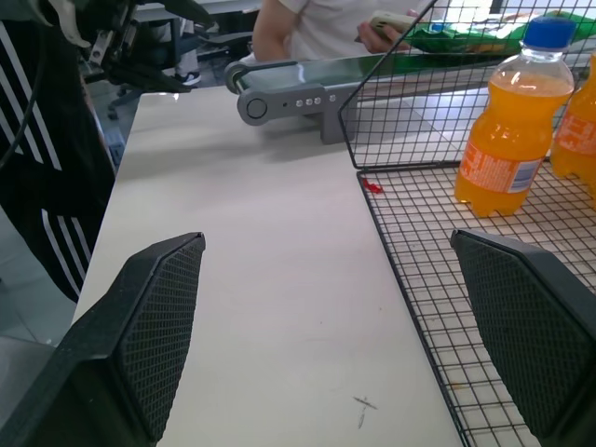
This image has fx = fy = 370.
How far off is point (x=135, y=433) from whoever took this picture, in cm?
About 6.3 cm
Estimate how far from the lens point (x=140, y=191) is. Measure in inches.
About 15.1 in
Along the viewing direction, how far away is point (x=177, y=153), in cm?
About 44.3 cm
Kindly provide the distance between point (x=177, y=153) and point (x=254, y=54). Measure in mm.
About 466 mm
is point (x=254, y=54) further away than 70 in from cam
Nope
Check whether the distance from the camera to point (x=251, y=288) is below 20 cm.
Nope
